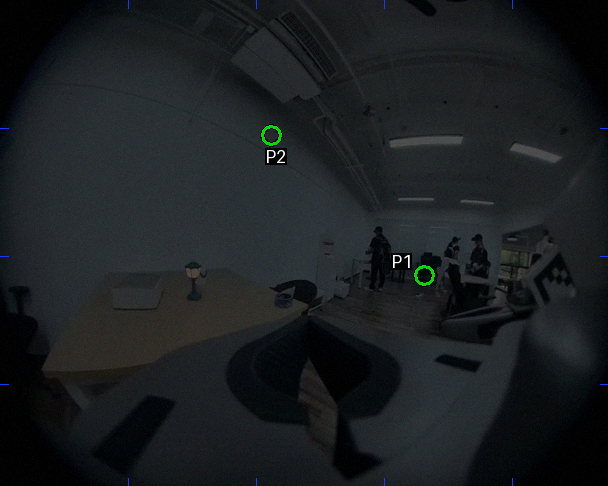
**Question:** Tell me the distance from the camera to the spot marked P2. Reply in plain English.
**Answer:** Relative to the camera, the spot marked P2 sits at a depth of 1.59 m.

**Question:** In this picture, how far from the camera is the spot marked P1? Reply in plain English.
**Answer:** The spot marked P1 sits 4.21 m from the camera.

